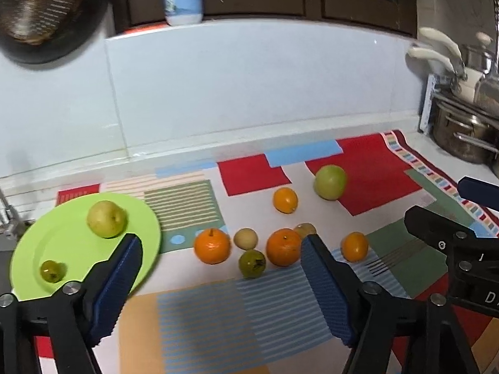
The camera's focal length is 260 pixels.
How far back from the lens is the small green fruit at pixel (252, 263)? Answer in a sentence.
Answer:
The range from the camera to the small green fruit at pixel (252, 263) is 24.3 centimetres.
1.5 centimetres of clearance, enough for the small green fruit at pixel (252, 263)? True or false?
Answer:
false
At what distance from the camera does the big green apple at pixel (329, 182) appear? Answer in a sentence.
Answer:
The estimated depth of the big green apple at pixel (329, 182) from the camera is 33.3 centimetres.
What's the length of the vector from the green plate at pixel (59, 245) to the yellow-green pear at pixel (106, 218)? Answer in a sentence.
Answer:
distance from the green plate at pixel (59, 245) to the yellow-green pear at pixel (106, 218) is roughly 9.5 centimetres
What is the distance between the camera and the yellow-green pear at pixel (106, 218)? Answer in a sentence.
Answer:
The picture puts the yellow-green pear at pixel (106, 218) at a depth of 28.9 centimetres.
